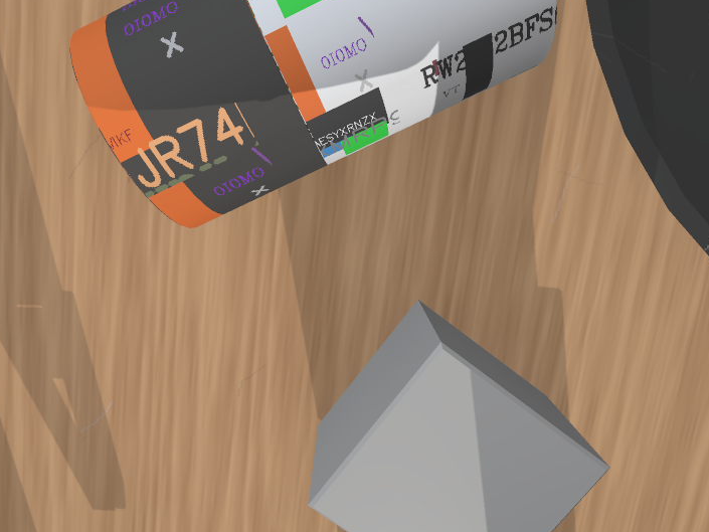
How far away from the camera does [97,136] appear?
3.88 inches

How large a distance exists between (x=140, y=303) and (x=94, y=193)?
23mm

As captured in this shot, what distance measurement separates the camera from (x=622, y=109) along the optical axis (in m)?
0.076

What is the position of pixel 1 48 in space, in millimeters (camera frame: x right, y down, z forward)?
(-65, -40, 96)

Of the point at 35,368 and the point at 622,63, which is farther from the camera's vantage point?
the point at 35,368

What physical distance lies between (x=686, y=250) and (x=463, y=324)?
1.81 inches

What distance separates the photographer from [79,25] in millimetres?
95

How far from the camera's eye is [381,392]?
8.6 centimetres

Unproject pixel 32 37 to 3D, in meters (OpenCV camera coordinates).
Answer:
(-0.059, -0.042, 0.095)

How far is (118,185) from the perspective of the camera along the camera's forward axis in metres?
0.100

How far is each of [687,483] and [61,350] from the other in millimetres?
134

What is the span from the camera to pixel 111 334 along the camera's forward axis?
0.344 feet

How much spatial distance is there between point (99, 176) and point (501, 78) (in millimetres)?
75

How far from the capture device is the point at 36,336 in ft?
0.344

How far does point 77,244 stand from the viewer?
0.102 meters

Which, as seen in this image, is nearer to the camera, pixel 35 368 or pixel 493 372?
pixel 493 372
